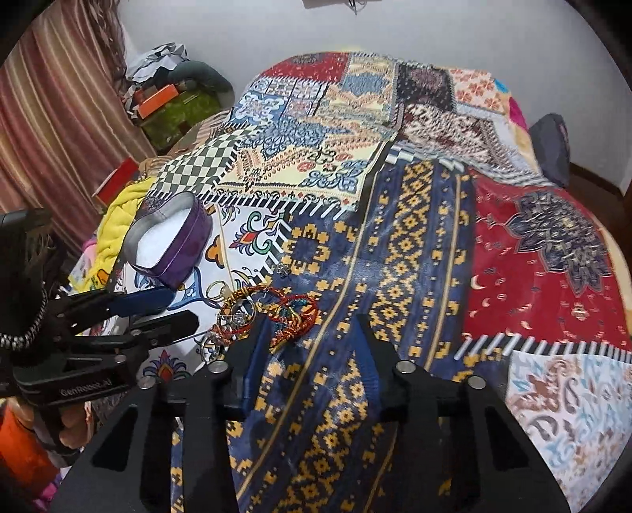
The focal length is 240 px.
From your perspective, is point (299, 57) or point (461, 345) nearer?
point (461, 345)

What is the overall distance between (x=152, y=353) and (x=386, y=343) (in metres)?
0.18

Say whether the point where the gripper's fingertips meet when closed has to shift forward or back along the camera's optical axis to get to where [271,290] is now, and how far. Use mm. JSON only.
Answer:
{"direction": "forward", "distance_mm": 51}

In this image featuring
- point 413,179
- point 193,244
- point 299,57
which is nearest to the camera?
point 413,179

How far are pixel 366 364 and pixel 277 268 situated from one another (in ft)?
0.39

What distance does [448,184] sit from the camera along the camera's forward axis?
0.16 metres

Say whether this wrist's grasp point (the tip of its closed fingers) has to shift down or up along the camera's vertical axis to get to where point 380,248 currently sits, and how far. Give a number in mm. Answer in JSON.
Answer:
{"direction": "up", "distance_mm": 46}

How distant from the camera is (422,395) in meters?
0.06

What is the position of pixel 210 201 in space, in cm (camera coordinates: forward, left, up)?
(25.3, 11.0, 6.7)

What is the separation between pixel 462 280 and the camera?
144mm

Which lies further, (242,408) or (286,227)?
(286,227)

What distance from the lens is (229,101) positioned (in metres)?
1.45

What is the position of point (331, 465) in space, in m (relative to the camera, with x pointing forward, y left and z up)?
(0.101, -0.013, -0.115)

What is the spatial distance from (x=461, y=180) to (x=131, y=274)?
343 mm

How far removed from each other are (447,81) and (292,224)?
1.870ft

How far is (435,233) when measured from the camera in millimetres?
162

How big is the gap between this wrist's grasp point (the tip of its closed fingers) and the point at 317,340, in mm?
26

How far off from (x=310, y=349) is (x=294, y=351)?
0.035ft

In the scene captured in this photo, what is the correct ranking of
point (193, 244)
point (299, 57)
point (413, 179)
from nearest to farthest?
point (413, 179)
point (193, 244)
point (299, 57)

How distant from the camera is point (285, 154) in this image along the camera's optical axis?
23.8 cm

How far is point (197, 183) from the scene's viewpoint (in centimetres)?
27.8

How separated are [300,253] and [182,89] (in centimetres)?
163.9

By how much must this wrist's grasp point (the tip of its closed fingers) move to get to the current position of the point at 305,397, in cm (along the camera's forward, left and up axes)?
(0.1, 0.3, -4.6)

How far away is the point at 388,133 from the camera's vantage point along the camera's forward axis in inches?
12.02

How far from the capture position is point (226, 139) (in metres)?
0.31

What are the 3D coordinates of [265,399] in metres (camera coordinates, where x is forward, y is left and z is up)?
(0.131, 0.026, -0.085)

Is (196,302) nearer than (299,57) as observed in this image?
Yes
